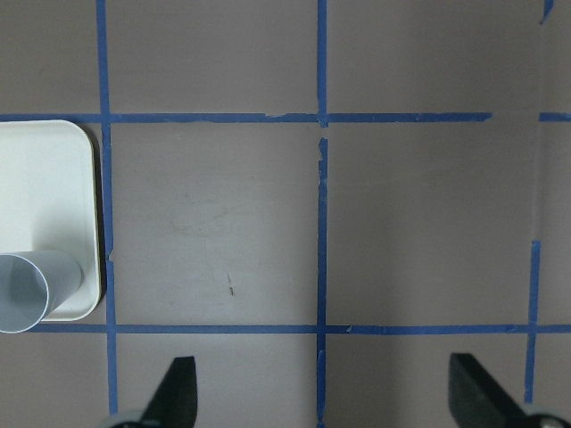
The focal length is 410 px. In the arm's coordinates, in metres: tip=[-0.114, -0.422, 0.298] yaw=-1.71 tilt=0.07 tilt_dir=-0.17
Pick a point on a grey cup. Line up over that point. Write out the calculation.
Grey cup: pixel (31, 289)
Where the gripper would land: (300, 255)
Offset right in the picture ≈ -0.300 m
Offset up in the picture ≈ -0.029 m
Picture right, in the arm's axes = (cos(yaw), sin(yaw)) = (cos(-1.71), sin(-1.71)) = (-0.139, -0.990)
Picture up, in the arm's axes = (-sin(yaw), cos(yaw)) = (0.990, -0.139)
Move = offset right · picture right + offset up · picture up = -0.300 · (-0.139, -0.990) + (-0.029) · (0.990, -0.139) = (0.013, 0.301) m
Goal = tip + move = (-0.114, -0.422) + (0.013, 0.301) = (-0.101, -0.121) m
Distance to move = √(0.013² + 0.301²) = 0.301 m
Lined up before moving (within 0.02 m)? 0.301 ≥ 0.02, so no
